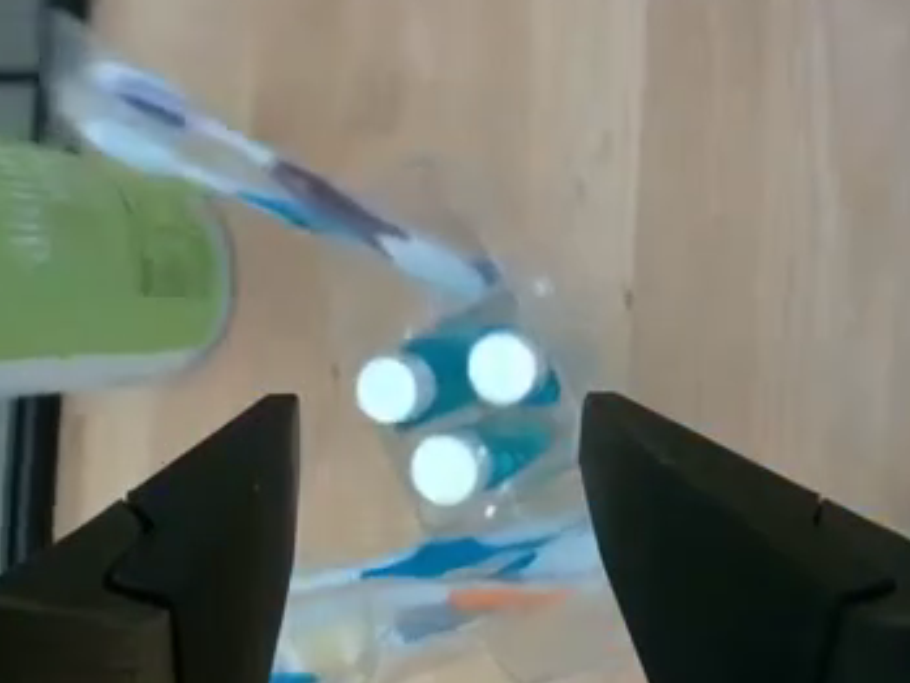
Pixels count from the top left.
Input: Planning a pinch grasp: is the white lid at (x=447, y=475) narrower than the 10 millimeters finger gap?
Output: no
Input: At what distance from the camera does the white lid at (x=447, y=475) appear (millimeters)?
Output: 274 millimeters
